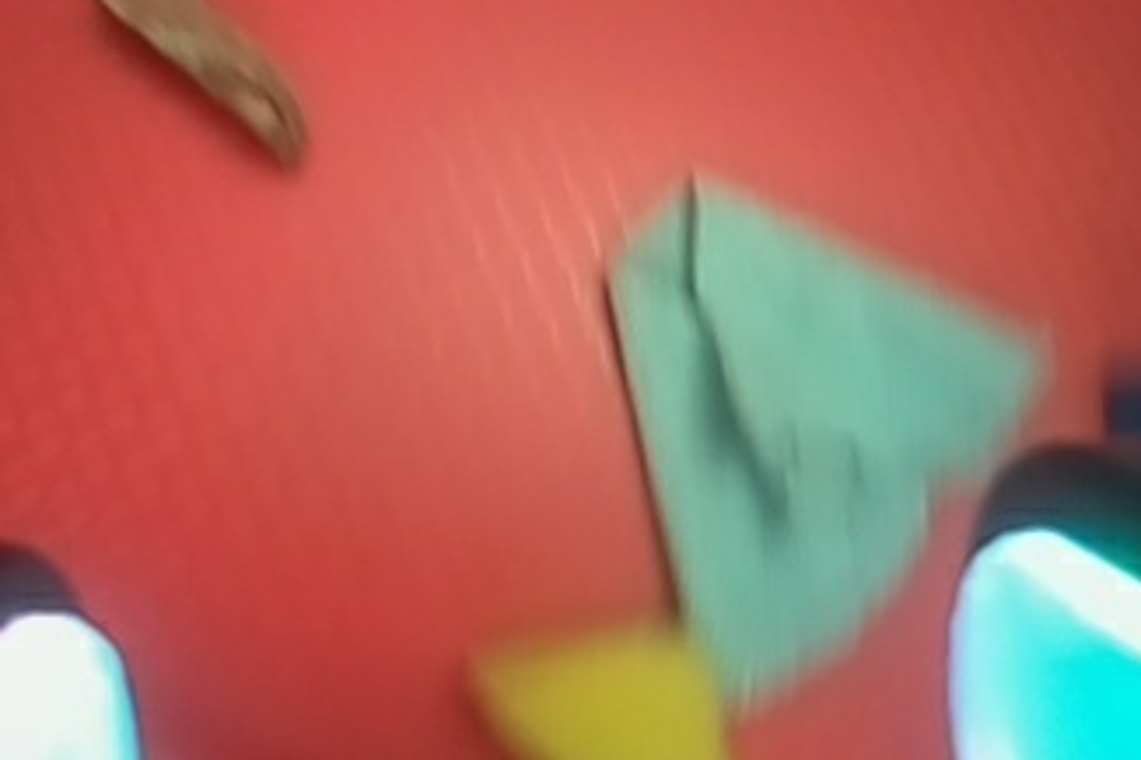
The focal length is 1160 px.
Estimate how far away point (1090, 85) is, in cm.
28.3
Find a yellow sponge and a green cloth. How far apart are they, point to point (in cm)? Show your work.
Yellow sponge: at (607, 716), depth ≈ 21.9 cm
Green cloth: at (810, 390), depth ≈ 24.7 cm
Offset in the image plane ≈ 7.3 cm
Depth offset = 24.7 − 21.9 = 2.8 cm
Straight-line distance = √(offset in the image plane² + depth offset²) = √(7.3² + 2.8²) = 7.8 cm
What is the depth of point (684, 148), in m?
0.269
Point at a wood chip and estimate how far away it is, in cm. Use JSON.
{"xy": [159, 5], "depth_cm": 24.5}
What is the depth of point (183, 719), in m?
0.232
